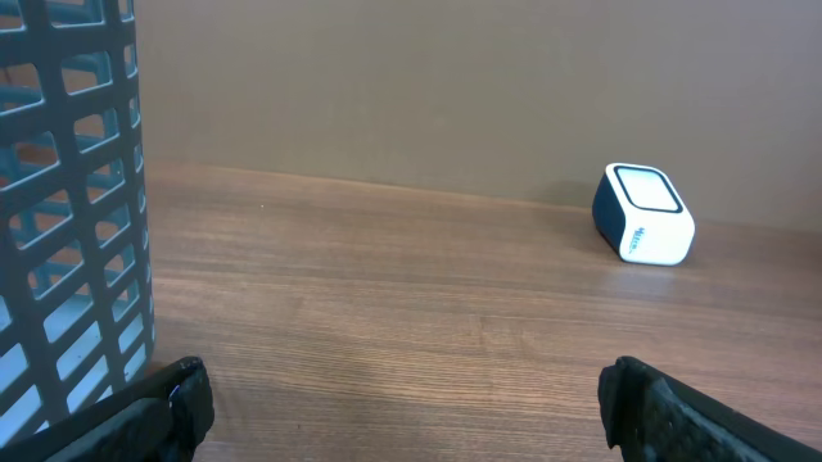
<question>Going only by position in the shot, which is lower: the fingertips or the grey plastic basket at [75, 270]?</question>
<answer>the fingertips</answer>
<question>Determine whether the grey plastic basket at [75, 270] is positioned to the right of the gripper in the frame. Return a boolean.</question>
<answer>false</answer>
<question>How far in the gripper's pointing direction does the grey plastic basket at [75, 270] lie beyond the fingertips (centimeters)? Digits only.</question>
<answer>7.8</answer>
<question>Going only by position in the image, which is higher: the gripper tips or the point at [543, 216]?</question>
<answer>the point at [543, 216]</answer>
